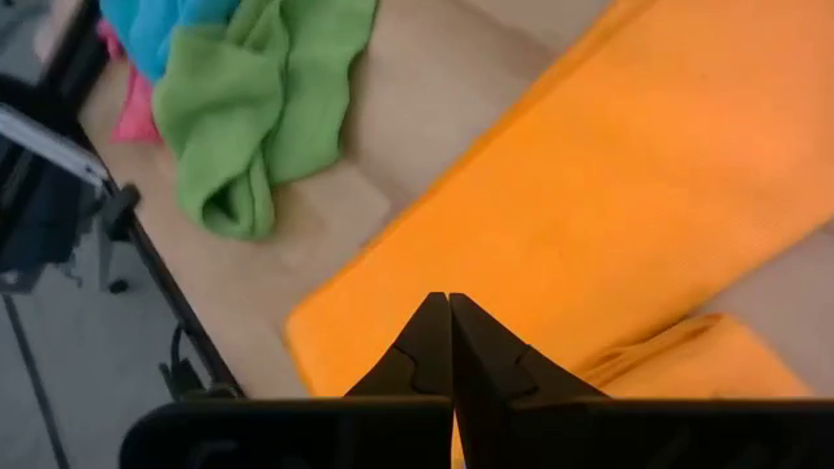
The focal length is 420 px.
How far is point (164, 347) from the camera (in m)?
0.38
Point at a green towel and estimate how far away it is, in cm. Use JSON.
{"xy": [250, 93], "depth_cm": 33.1}
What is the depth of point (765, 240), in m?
0.20
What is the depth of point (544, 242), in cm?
24.9
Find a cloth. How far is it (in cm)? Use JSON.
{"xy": [143, 20], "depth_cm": 39.0}
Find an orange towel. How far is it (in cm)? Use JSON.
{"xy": [647, 177], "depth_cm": 22.9}
